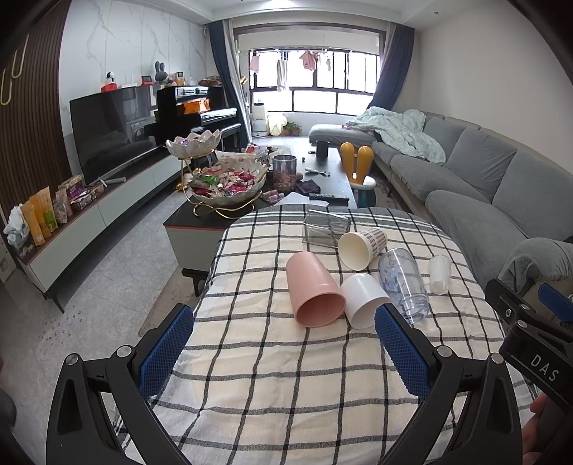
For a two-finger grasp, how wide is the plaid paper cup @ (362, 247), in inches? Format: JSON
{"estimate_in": 2.6}
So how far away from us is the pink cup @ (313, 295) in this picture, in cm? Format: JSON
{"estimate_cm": 26.8}
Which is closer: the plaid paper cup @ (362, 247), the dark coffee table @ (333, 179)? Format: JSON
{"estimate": "plaid paper cup"}
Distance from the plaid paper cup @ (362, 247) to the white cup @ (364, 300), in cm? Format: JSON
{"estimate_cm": 12.7}
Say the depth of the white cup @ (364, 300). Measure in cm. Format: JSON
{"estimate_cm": 26.9}
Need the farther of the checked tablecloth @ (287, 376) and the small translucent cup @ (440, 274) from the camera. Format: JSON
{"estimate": "small translucent cup"}
